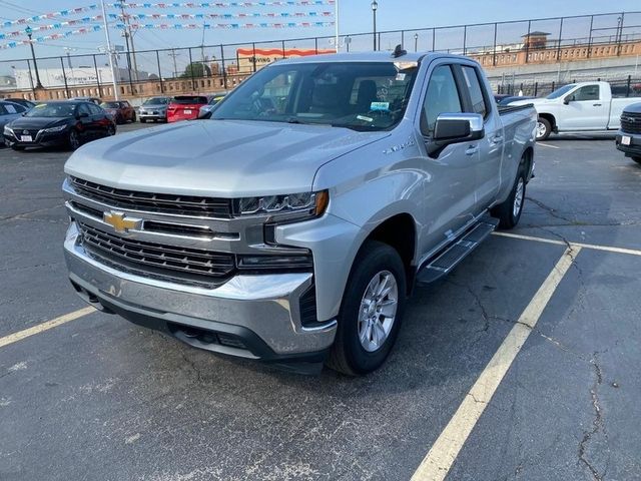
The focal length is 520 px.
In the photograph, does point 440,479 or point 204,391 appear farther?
point 204,391

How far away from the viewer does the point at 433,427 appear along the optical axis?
282 cm

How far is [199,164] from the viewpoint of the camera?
8.43ft

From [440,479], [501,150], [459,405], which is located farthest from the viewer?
[501,150]

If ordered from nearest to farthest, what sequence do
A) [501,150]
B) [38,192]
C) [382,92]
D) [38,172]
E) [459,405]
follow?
[459,405], [382,92], [501,150], [38,192], [38,172]

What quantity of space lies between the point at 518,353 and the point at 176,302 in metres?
2.37

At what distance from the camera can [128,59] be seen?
136ft

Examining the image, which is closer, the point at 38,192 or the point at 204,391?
the point at 204,391

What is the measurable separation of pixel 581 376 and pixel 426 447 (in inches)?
51.7

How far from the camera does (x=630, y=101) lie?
15.7 m

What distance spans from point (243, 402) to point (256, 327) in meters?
0.78

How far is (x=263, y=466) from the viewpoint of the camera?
2549 millimetres

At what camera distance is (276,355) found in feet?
8.63

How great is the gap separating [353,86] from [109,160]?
188cm

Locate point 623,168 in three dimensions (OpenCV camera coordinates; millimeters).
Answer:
(6655, -1573, 11320)

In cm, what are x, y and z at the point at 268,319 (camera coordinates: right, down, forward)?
(-25, 38, 250)

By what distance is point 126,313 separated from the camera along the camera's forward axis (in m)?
2.88

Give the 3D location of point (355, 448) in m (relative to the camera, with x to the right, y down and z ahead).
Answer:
(0.18, 1.08, 2.67)

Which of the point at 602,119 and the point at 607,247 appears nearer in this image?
the point at 607,247

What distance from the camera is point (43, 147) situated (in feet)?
53.1

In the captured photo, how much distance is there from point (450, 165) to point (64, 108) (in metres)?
15.6

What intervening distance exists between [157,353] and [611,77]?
4191 centimetres

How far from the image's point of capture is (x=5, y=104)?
58.9 ft
